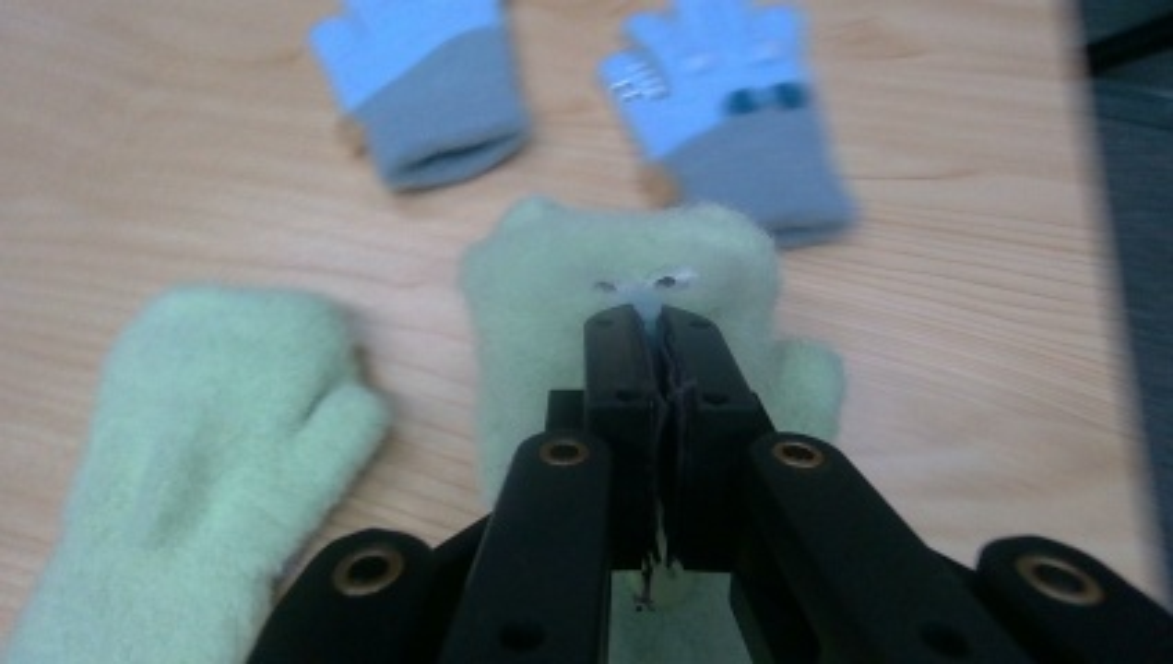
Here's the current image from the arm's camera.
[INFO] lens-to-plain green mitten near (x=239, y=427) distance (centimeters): 15.8
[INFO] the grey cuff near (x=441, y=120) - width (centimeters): 5.9
